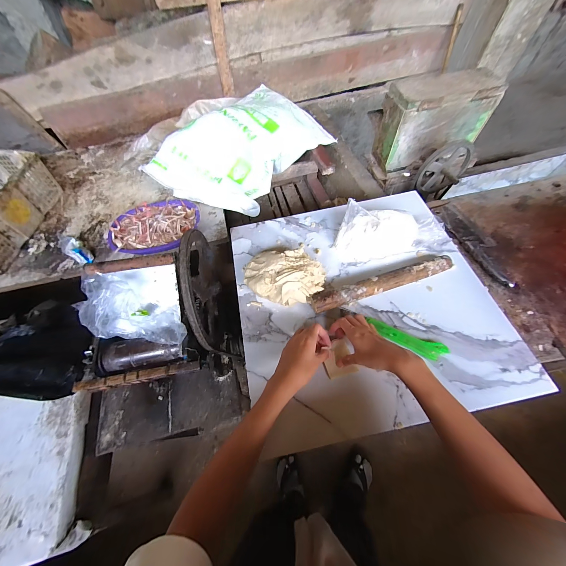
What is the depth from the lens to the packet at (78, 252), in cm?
85.0
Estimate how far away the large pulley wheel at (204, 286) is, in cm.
53.9
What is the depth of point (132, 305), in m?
0.43
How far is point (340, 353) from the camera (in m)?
0.44
